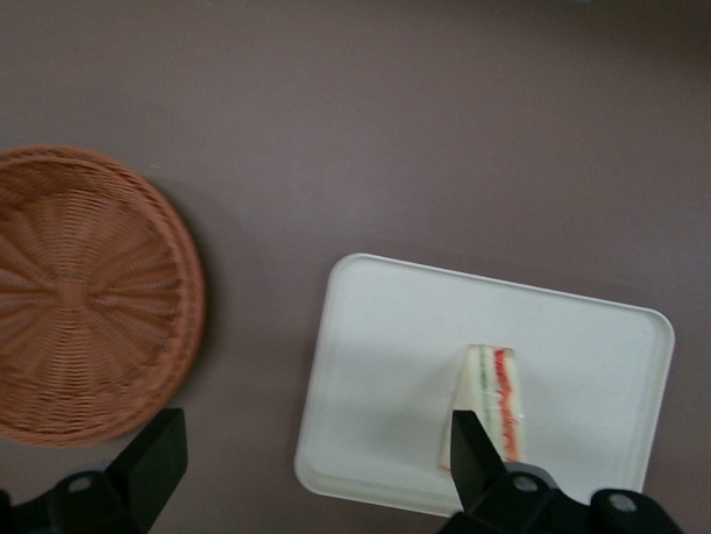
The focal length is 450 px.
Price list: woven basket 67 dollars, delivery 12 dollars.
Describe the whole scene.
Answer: A round woven basket and a white rectangular tray sit on a plain brownish-grey surface. The tray holds a wedge that looks like a sandwich, with red and green layers. Black gripper parts show along the bottom edge of the photo.
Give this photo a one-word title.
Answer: Lunchtime
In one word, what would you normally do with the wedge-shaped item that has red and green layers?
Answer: Eat
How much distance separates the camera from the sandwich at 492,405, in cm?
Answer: 44.0cm
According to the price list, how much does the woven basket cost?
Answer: 67 dollars
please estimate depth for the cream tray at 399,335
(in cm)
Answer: 48.8cm
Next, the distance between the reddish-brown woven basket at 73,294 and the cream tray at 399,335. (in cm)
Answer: 34.6cm
